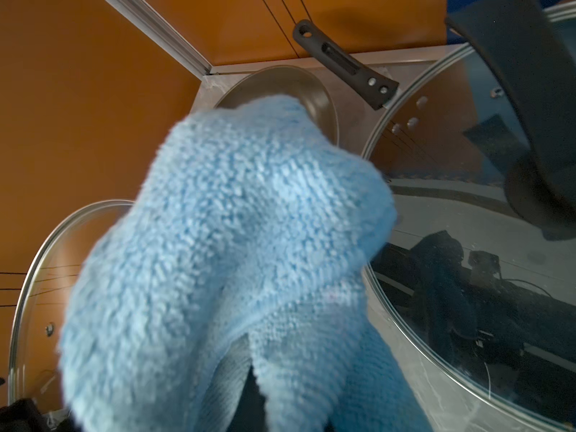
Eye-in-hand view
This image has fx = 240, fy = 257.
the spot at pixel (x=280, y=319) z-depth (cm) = 6.3
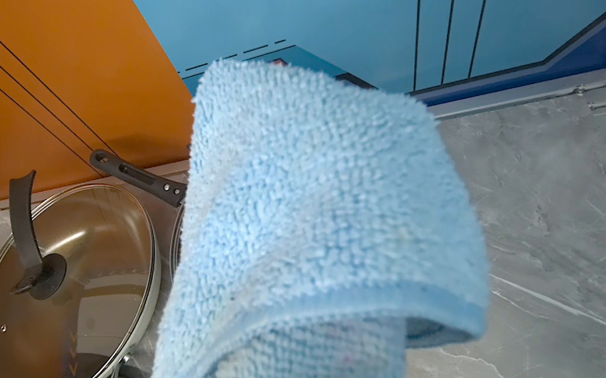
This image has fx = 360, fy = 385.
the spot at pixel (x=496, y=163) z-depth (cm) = 51.3
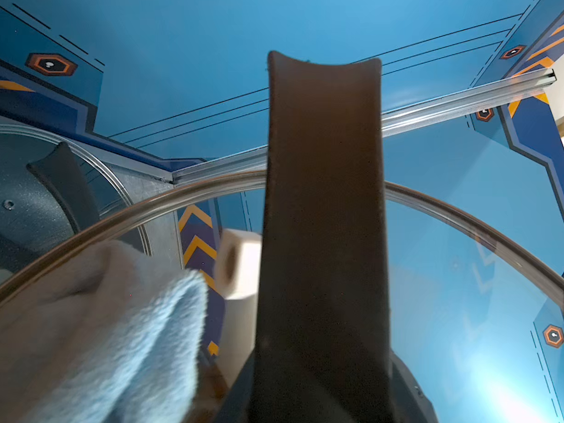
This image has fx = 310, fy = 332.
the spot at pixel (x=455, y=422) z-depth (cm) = 65.8
